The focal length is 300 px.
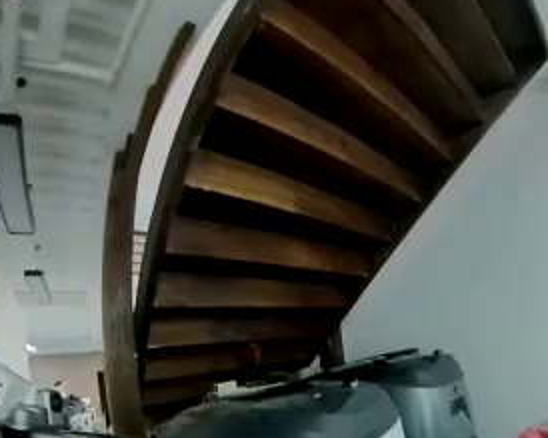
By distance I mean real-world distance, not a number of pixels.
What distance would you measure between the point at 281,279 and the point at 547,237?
1.417 meters

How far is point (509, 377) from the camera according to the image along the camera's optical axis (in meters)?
0.994

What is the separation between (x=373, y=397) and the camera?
60.6 cm

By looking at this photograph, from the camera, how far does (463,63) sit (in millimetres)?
1264

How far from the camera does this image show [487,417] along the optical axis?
1.008 metres

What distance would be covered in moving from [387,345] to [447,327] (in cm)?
41.7

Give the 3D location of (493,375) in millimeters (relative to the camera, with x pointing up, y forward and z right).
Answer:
(-720, 1059, 1047)

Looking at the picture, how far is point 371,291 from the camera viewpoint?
1792 mm

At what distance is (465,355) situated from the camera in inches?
47.52

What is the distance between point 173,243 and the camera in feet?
4.069

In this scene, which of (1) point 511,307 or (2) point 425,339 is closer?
(1) point 511,307

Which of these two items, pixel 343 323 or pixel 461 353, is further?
pixel 343 323

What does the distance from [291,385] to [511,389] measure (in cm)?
118.8

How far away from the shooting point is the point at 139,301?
1.368 meters

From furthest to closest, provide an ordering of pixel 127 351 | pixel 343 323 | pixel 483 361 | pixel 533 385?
pixel 343 323, pixel 127 351, pixel 483 361, pixel 533 385

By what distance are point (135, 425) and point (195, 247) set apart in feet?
2.885

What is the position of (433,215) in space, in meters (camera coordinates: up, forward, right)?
(0.064, 1.566, 0.865)

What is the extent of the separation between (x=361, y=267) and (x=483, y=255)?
0.727m

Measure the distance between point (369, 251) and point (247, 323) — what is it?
2.798 ft

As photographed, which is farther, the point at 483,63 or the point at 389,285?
the point at 389,285

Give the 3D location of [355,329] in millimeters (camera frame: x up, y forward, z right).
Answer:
(-705, 1836, 506)

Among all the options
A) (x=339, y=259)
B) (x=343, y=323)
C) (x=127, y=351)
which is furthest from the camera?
(x=343, y=323)

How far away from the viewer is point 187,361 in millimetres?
1666
